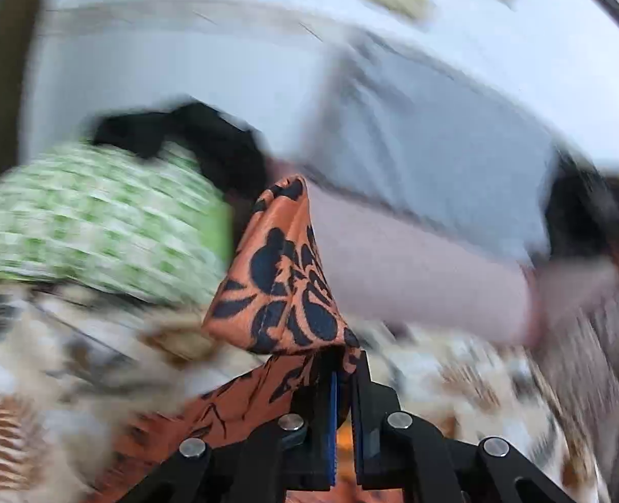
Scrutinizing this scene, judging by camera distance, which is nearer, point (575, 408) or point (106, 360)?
point (106, 360)

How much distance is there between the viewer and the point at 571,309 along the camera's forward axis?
597 millimetres

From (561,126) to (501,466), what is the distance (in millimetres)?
1004

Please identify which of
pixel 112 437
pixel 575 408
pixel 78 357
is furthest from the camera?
pixel 575 408

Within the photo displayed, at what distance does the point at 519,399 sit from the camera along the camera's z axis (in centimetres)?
50.4

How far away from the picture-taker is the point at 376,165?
2.033 feet

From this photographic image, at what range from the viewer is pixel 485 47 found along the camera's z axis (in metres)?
0.588

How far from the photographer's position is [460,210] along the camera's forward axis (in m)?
0.644

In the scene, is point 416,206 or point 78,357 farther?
point 416,206

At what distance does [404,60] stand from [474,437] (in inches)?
29.89

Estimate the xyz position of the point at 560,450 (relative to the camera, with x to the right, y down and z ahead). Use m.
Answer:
(0.510, 0.401, 0.387)

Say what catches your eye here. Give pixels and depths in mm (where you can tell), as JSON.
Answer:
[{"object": "garment", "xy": [283, 281]}, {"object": "black cloth", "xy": [186, 133], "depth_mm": 519}]

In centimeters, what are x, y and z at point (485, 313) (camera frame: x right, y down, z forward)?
(38.7, 13.3, 60.2)

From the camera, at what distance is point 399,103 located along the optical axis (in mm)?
585

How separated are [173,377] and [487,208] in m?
0.711

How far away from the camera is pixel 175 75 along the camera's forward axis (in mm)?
672

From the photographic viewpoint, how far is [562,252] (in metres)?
0.684

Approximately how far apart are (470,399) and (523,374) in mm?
231
